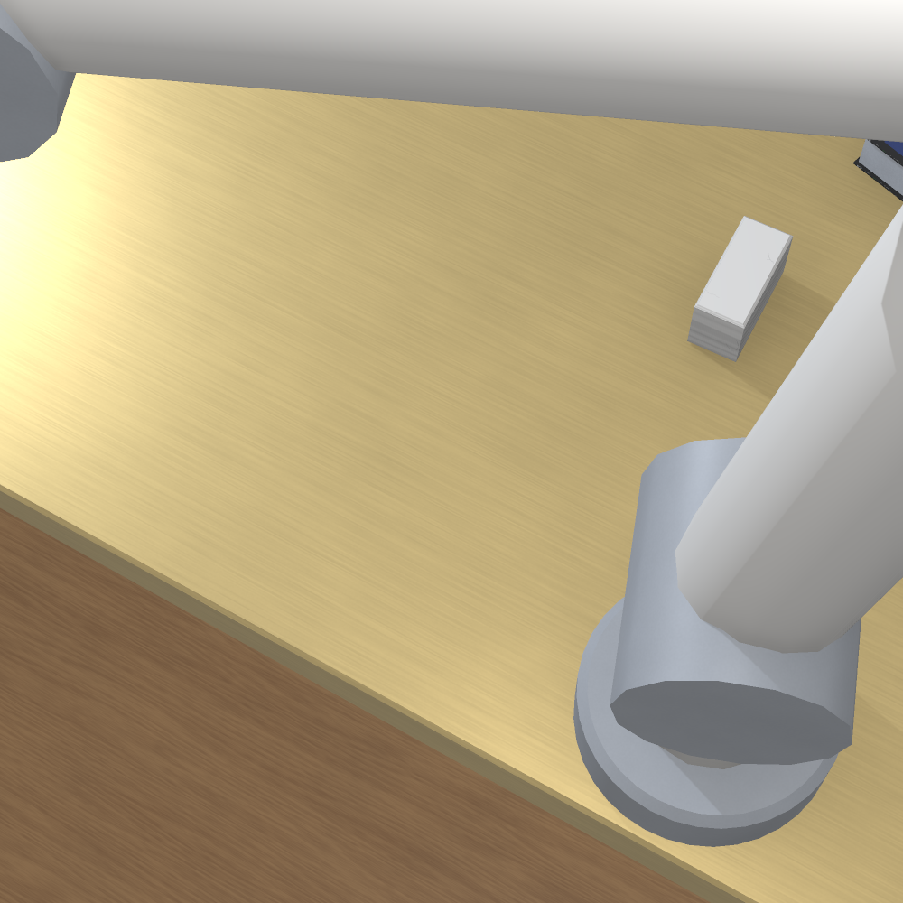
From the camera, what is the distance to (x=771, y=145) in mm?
854

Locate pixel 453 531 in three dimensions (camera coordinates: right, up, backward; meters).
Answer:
(0.001, -0.034, -0.767)

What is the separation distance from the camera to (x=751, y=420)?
78.8 cm

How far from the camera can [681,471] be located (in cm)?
60.7

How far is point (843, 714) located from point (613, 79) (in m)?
0.274

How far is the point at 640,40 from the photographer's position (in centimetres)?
36.4

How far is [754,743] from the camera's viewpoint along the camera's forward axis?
1.997 ft

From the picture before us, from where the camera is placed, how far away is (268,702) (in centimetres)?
150.5

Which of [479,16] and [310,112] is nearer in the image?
[479,16]

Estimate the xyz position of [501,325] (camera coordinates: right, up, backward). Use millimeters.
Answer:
(23, 57, -812)

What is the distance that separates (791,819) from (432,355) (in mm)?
256

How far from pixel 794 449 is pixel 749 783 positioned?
0.237 m

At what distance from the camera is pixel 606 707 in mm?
694

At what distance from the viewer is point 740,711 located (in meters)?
0.582

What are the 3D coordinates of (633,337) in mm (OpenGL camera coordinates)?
(82, 51, -808)

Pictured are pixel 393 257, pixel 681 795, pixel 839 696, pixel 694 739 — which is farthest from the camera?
pixel 393 257

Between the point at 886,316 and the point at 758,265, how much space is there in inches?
14.77

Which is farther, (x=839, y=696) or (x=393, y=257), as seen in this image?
(x=393, y=257)

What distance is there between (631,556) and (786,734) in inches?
3.15

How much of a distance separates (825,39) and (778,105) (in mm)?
21

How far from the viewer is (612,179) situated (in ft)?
2.780

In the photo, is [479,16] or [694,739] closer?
[479,16]

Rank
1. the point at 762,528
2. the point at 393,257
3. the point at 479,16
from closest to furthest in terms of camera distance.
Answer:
1. the point at 479,16
2. the point at 762,528
3. the point at 393,257
